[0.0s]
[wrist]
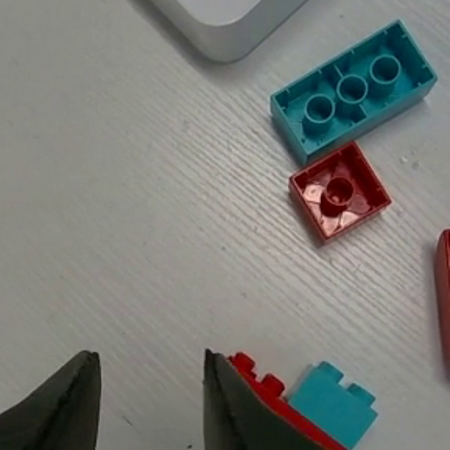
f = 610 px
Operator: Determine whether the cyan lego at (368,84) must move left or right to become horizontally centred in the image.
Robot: Left.
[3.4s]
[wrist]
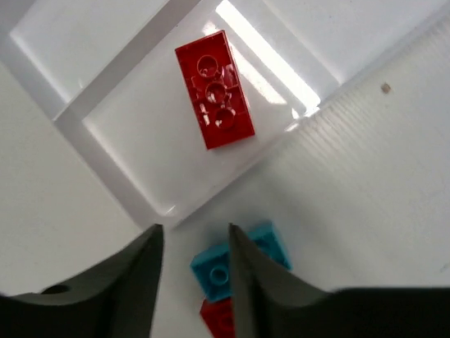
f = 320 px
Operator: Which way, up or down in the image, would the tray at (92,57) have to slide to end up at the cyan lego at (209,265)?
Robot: Down.
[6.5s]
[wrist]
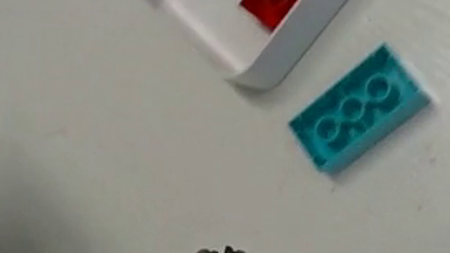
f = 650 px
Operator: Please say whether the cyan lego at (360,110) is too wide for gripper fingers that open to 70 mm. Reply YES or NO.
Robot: NO.
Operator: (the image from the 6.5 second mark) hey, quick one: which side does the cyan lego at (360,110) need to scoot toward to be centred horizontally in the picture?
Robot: Left.
